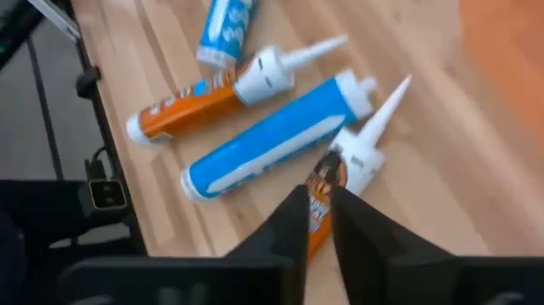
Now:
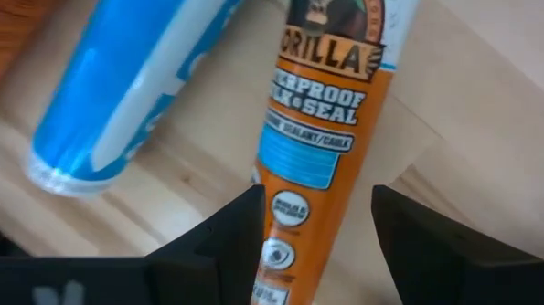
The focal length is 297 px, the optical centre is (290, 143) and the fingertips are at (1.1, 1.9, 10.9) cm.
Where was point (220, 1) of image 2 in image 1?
[298, 147]
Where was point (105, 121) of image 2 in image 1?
[225, 173]
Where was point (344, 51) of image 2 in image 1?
[326, 190]
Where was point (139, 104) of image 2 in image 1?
[242, 172]
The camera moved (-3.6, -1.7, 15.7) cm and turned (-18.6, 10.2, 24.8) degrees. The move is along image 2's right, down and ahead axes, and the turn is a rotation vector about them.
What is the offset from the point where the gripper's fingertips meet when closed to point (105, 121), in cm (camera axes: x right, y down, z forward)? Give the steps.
Same point in image 1: (225, 173)
Lens distortion: small
With the camera's turn undone = (225, 173) rotated by (18.6, -10.2, -24.8) degrees = (166, 116)
Disparity in x = 166 - 105 = 61 px
Pixels from centre = 166 - 290 = -124 px
Depth = (focal length * move right - pixels from centre * move ahead) / disparity = (297 * (-3.6) - (-124) * 15.7) / 61 = (-1069.2 - (-1946.8)) / 61 = 877.6 / 61 = 14.4 cm
Right of the camera = (x - centre x) * depth / focal length = (105 - 290) * 14.4 / 297 = -9.0 cm
Down from the camera = (y - centre y) * depth / focal length = (121 - 143) * 14.4 / 297 = -1.1 cm
From the fingertips = (right, down, depth) - fingertips = (-9.0, -1.1, 14.4) - (1.1, 1.9, 10.9) = (-10.1, -3.0, 3.5) cm
Between the fingers? no
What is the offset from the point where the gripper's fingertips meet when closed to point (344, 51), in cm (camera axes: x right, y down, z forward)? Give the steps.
Same point in image 1: (326, 190)
Lens distortion: small
With the camera's turn undone = (326, 190) rotated by (18.6, -10.2, -24.8) degrees = (270, 87)
Disparity in x = 270 - 344 = -74 px
Pixels from centre = 270 - 290 = -20 px
Depth = (focal length * move right - pixels from centre * move ahead) / disparity = (297 * (-3.6) - (-20) * 15.7) / (-74) = (-1069.2 - (-314)) / (-74) = -755.2 / (-74) = 10.2 cm
Right of the camera = (x - centre x) * depth / focal length = (344 - 290) * 10.2 / 297 = 1.9 cm
Down from the camera = (y - centre y) * depth / focal length = (51 - 143) * 10.2 / 297 = -3.2 cm
From the fingertips = (right, down, depth) - fingertips = (1.9, -3.2, 10.2) - (1.1, 1.9, 10.9) = (0.8, -5.1, -0.7) cm
Between the fingers? no
